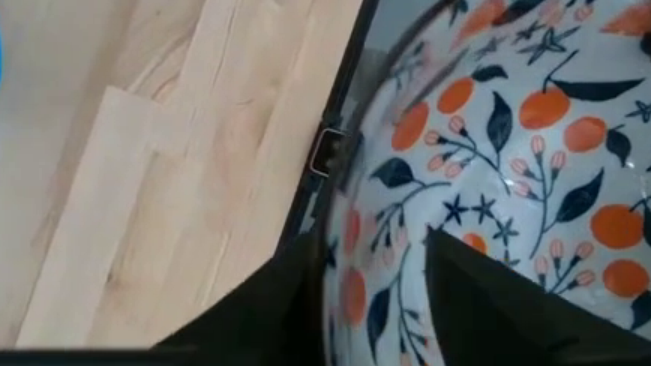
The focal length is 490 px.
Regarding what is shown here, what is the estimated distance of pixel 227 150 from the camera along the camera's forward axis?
0.413 metres

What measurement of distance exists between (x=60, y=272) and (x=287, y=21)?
26.8cm

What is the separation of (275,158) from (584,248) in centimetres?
33.9

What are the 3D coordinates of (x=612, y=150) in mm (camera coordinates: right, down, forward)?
(77, -9, 129)

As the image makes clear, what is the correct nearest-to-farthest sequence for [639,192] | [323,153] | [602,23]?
[602,23] → [639,192] → [323,153]

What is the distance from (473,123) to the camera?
0.121 m

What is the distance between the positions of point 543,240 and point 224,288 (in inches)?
14.01

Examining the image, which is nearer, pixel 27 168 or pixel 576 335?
pixel 576 335

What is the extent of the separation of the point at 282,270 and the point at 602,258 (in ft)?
0.322

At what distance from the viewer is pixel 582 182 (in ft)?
0.434

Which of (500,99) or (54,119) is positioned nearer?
(500,99)

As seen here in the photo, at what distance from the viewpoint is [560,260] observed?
135 millimetres

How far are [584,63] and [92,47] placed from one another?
311 millimetres

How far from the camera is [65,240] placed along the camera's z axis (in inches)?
13.55

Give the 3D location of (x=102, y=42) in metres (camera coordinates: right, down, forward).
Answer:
(-0.152, -0.096, 0.329)

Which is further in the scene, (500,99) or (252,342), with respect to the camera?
(500,99)

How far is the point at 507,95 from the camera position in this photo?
0.393 feet

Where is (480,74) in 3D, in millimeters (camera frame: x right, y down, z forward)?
(36, -25, 112)

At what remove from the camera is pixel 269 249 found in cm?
47.0

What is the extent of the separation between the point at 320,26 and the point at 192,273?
250 millimetres

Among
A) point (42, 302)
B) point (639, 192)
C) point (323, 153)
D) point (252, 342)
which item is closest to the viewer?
point (252, 342)

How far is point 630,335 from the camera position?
0.063 meters

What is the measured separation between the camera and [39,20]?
11.90 inches
